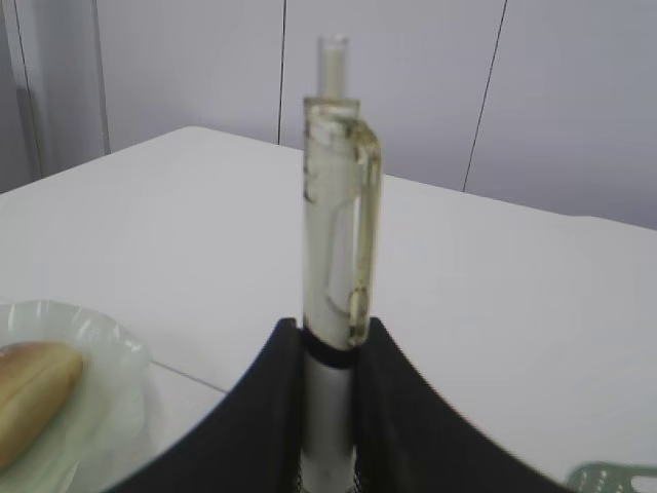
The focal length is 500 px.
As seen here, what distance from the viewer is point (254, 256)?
25.25 inches

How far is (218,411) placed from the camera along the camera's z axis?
0.262ft

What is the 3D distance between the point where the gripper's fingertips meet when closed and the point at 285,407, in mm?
40

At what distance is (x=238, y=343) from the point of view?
49.4 cm

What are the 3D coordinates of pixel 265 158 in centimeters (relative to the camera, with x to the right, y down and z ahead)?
(-12.6, -13.1, 97.0)

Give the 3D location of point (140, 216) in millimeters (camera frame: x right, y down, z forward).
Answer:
(-271, -15, 721)

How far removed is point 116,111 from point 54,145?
1.142 feet

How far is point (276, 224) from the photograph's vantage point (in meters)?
0.73

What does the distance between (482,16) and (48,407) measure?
822mm

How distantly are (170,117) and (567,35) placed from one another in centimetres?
84.3

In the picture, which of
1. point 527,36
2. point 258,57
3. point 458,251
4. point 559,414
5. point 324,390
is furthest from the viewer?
point 258,57

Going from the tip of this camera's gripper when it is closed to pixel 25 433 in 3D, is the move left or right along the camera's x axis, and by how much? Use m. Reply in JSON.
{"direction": "left", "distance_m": 0.207}

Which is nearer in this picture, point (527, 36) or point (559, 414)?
point (559, 414)

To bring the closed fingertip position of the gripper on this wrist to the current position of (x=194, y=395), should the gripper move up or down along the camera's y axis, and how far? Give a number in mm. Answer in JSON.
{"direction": "down", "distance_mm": 119}

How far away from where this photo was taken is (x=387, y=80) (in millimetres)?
953

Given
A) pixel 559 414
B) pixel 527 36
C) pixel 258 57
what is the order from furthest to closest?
pixel 258 57 → pixel 527 36 → pixel 559 414

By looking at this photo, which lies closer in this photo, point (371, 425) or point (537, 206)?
point (371, 425)

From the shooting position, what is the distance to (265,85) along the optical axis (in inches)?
41.22

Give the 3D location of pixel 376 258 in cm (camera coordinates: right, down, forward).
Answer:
(6.0, 4.1, 65.9)

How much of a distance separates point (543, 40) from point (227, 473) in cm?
91.4

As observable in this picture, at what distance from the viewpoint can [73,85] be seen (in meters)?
1.33

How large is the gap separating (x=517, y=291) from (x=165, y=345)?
1.341ft

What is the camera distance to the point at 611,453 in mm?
407

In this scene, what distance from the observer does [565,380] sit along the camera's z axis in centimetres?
48.1

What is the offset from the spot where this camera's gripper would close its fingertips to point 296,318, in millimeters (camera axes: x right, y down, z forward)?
(-35, 73, 415)

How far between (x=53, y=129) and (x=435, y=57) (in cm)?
112.2

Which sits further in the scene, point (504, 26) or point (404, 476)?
point (504, 26)
